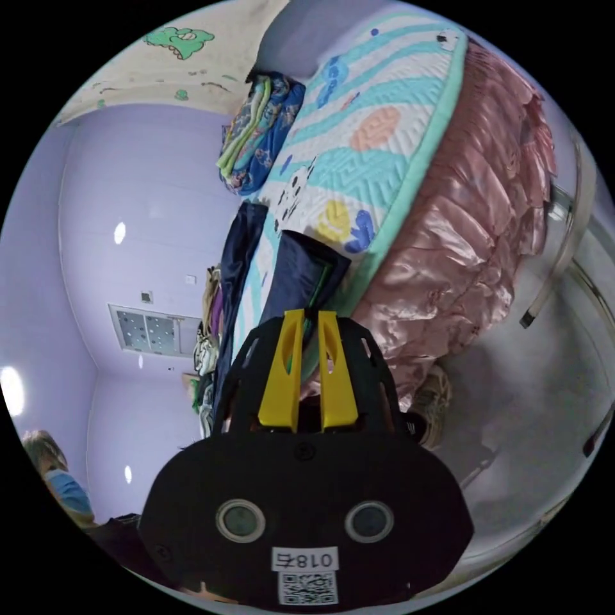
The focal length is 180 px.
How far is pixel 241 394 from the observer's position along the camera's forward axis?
0.215 ft

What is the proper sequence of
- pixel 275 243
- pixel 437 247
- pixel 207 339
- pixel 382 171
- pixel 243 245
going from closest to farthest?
pixel 382 171, pixel 437 247, pixel 275 243, pixel 243 245, pixel 207 339

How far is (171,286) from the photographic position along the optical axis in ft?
5.460

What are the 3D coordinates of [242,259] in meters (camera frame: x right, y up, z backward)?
(-0.235, 0.189, -0.599)

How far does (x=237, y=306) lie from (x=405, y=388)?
1.990 ft

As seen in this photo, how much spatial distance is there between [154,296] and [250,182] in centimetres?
188.3

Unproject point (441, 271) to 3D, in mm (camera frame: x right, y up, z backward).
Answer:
(165, 50, -185)

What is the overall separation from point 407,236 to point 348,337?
137 mm

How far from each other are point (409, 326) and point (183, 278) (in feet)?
6.959

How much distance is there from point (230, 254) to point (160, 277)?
1638 mm

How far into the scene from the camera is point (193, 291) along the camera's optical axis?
181.4 cm

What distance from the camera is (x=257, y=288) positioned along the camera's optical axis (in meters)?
0.435

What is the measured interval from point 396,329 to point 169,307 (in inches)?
94.20

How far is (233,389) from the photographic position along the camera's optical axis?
69 mm

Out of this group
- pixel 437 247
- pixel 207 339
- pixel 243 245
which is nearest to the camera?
pixel 437 247

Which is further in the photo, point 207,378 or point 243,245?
point 207,378

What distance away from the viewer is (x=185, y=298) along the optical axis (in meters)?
1.826

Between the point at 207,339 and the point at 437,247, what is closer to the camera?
the point at 437,247

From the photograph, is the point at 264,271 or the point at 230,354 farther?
the point at 230,354

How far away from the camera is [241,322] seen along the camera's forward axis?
0.529 metres

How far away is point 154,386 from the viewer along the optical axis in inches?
90.42

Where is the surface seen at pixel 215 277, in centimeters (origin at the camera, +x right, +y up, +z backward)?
(-50.0, 18.9, -88.2)

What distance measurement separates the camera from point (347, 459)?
0.139 ft
